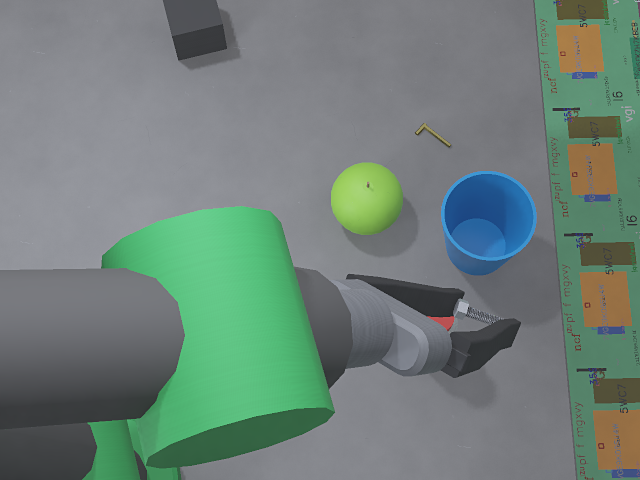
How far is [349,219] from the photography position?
1.09 metres

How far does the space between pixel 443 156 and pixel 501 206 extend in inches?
3.68

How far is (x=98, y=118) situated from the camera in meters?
1.18

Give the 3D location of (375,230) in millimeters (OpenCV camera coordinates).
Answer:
(53, -9, 1102)

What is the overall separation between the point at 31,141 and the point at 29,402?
70.3cm

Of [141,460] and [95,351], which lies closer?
[95,351]

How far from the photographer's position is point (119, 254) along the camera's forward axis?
56.7 cm

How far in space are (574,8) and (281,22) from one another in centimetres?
94.8

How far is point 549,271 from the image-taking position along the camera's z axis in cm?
112.5

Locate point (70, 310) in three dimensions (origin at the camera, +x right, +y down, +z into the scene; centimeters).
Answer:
(-11.1, 3.2, 51.9)

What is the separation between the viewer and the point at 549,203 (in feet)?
3.77

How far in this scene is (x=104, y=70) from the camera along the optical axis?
1.20 meters

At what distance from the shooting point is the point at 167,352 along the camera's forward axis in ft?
1.76

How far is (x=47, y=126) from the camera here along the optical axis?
1.18m

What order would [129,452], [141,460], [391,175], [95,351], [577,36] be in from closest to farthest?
[95,351] → [129,452] → [141,460] → [391,175] → [577,36]

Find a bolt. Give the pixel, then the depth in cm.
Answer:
[473,313], 82.2 cm

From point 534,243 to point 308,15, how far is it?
33.6 cm

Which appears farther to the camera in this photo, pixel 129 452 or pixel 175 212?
pixel 175 212
